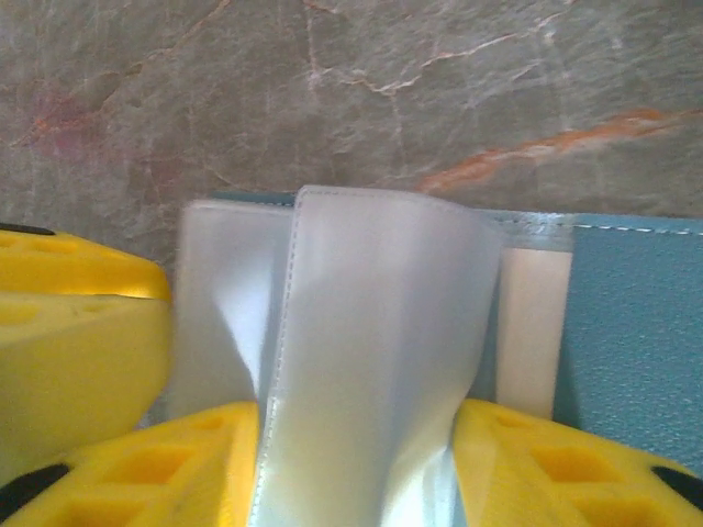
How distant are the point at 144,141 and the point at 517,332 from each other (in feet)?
0.479

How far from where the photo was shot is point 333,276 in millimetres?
87

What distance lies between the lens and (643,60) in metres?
0.088

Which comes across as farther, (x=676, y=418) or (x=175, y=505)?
(x=676, y=418)

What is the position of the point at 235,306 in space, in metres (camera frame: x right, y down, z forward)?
(-0.028, 0.011, 0.102)

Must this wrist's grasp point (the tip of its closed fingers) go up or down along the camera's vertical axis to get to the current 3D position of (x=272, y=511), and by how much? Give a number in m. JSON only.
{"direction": "down", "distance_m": 0.019}

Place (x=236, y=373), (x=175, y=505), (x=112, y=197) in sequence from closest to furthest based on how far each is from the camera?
(x=175, y=505) → (x=236, y=373) → (x=112, y=197)

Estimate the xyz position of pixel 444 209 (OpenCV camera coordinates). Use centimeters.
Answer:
(1.7, -1.0, 8.2)

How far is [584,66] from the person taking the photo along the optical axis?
9.3 centimetres

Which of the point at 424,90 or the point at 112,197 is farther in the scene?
the point at 112,197

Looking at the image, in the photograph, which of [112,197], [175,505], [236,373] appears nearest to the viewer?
[175,505]

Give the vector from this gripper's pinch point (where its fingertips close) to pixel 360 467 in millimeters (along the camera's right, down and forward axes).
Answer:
(1, 6, -8)

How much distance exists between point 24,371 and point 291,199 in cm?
7.7

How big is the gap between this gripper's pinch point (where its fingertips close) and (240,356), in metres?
0.031

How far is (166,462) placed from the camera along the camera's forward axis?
71 millimetres

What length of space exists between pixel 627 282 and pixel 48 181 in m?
0.219

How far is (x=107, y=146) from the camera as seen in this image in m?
0.170

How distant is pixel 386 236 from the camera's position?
0.269ft

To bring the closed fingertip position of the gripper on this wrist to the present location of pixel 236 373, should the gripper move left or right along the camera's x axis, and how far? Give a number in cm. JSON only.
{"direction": "left", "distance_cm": 2.8}

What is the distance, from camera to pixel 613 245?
0.085 m

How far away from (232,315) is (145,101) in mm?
108

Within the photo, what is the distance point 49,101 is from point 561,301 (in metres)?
0.227

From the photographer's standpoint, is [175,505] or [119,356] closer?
[175,505]

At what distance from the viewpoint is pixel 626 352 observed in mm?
82

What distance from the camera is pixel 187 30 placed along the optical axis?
0.155m

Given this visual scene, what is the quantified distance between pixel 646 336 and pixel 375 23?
0.102 m

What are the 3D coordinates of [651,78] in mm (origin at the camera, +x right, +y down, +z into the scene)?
(60, -37, 87)
